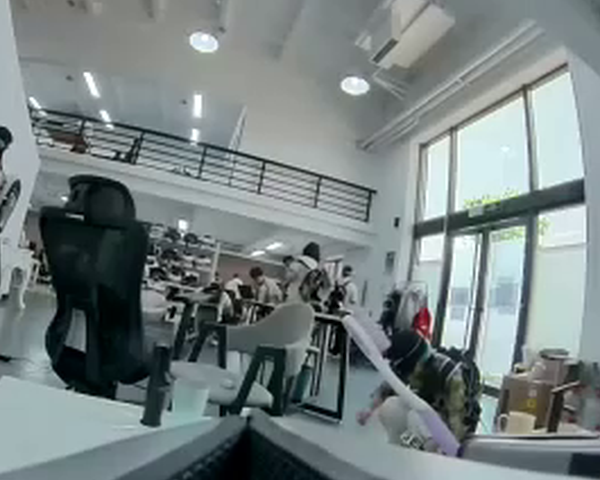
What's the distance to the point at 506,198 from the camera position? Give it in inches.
183.7
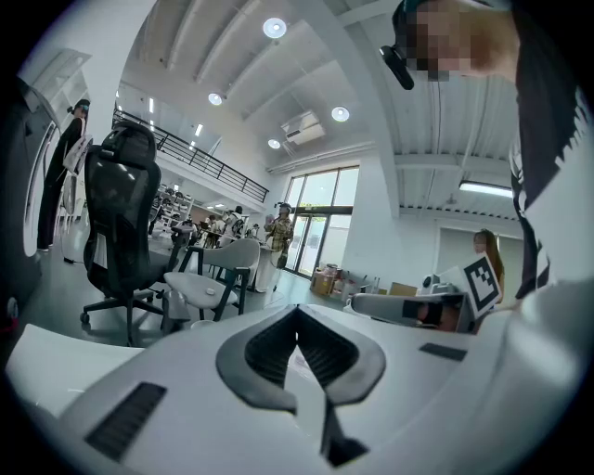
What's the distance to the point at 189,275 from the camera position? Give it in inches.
30.9
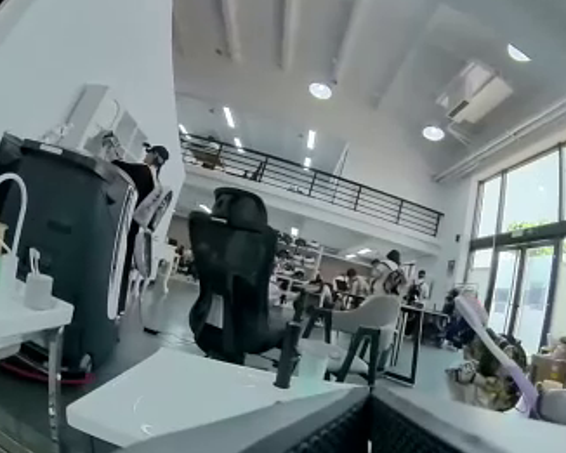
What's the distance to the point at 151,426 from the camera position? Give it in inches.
15.1
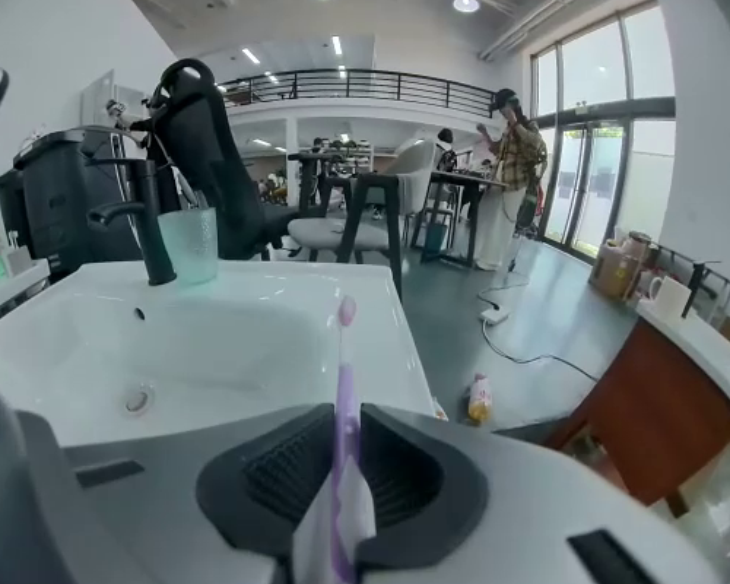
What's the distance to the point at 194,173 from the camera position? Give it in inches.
26.0
